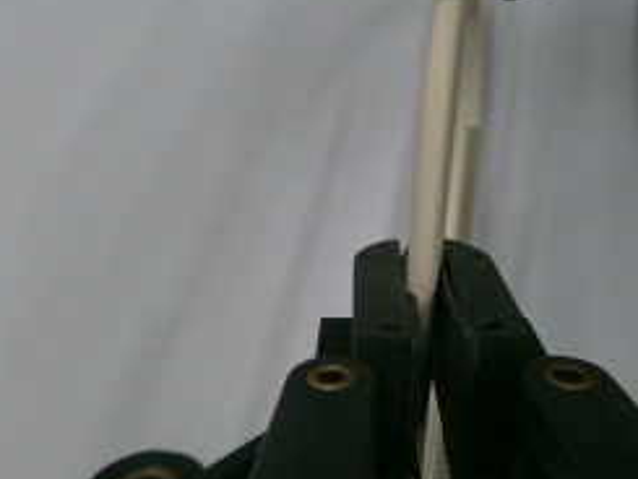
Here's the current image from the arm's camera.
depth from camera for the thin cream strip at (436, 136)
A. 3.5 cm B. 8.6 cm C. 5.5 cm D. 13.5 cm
B
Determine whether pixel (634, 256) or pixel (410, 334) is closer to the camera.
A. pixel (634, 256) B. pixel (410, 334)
B
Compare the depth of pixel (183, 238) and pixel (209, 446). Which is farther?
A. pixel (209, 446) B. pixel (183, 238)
B
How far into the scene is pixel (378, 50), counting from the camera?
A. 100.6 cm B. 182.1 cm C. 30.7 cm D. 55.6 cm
C
